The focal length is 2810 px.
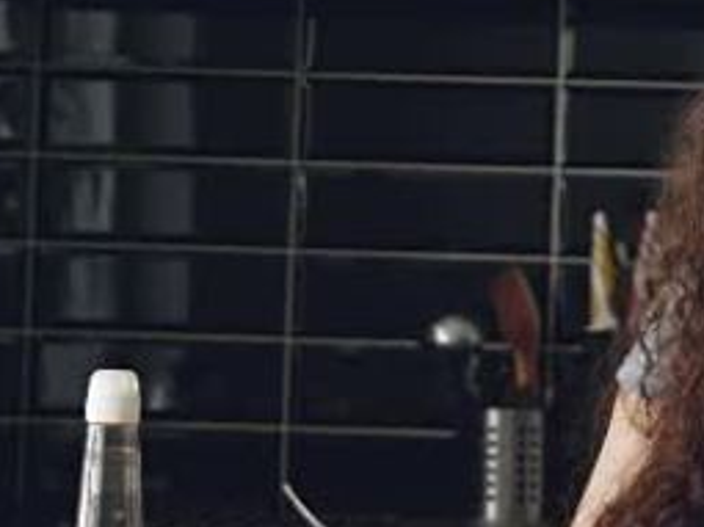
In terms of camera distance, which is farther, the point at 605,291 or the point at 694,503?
the point at 605,291

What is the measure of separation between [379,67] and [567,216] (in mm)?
291

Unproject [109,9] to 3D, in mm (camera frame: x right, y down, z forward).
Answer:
(-293, -307, 3435)

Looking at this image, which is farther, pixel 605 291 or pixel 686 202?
pixel 605 291

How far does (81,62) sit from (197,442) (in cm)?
48

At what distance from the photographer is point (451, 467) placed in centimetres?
337

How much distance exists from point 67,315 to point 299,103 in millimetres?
381

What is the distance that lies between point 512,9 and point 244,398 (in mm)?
570

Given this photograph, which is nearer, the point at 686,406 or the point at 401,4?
the point at 686,406

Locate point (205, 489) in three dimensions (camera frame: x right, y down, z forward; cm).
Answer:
(-18, 27, 340)

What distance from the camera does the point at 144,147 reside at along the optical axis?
3.43 m

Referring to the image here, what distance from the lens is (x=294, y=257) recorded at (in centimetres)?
341

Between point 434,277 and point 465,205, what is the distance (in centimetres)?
9

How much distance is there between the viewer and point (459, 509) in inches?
132

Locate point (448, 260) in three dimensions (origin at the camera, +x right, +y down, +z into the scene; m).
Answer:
(0.12, 0.00, 3.39)

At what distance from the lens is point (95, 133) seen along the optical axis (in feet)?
11.3

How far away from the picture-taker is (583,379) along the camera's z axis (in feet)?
10.8

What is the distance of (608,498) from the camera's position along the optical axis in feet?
7.16

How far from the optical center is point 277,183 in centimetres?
342

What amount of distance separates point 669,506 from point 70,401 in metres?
1.43

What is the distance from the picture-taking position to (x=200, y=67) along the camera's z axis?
135 inches
